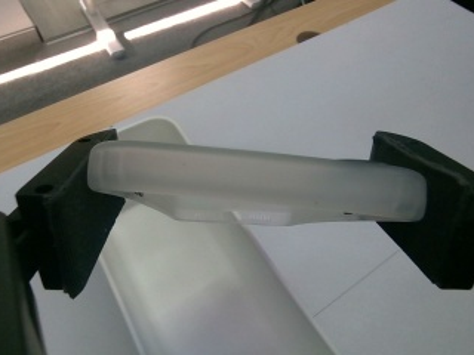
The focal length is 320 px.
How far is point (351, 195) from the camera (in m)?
0.083
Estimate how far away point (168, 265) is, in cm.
29.7
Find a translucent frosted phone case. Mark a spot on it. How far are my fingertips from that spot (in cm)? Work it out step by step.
Where the fingertips would meet: pixel (237, 163), depth ≈ 10.8 cm
Translucent frosted phone case: pixel (205, 184), depth ≈ 8.0 cm
Ahead = object depth - fingertip depth = 8.0 - 10.8 = -2.8 cm
Right of the fingertips ≈ -0.9 cm
Down from the fingertips ≈ 0.6 cm
Distance = √(ahead² + right² + down²) = √((-2.8)² + (-0.9)² + 0.6²) = 3.0 cm
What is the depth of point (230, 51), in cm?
50.1
